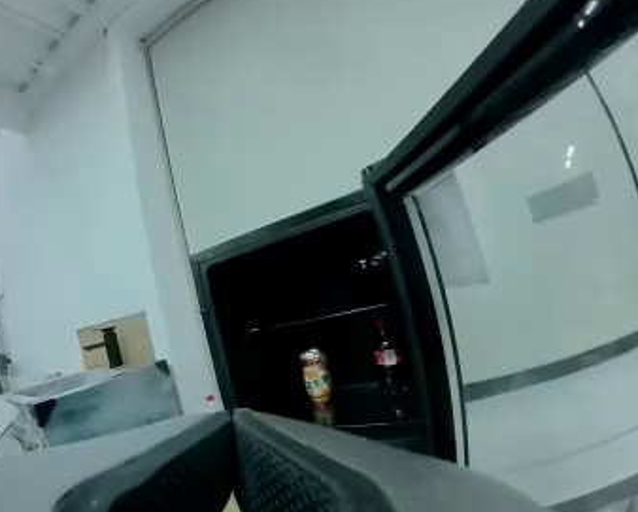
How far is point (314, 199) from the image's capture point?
42.06 inches

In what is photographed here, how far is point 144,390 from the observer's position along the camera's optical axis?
781 millimetres

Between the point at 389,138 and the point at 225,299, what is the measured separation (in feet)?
2.695

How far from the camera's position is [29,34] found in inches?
39.65

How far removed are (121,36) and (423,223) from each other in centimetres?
194.1

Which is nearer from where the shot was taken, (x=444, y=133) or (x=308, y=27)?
(x=444, y=133)

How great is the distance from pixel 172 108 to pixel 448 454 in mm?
1647

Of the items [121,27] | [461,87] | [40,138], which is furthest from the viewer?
[40,138]

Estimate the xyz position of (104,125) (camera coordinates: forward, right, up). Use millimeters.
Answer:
(1124, -1051, 707)

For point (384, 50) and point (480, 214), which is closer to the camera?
point (480, 214)

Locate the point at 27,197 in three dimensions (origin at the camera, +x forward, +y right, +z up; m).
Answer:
(1.338, -2.034, 0.472)

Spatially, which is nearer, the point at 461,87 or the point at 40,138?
the point at 461,87

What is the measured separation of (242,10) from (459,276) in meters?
1.618

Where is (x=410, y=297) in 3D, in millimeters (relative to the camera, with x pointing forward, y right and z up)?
(342, 108, -47)

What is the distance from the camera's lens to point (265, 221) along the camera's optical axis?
110.9 cm

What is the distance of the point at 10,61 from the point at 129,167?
166.5 cm

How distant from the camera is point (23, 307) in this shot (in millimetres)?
1307

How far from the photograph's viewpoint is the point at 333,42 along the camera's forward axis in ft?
3.512

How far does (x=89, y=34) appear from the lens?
1180mm

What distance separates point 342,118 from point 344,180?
24.4cm

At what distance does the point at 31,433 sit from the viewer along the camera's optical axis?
42.5cm

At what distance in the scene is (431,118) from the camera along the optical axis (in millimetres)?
241

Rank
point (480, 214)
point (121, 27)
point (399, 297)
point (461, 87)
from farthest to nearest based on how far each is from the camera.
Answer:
point (121, 27) > point (399, 297) > point (480, 214) > point (461, 87)
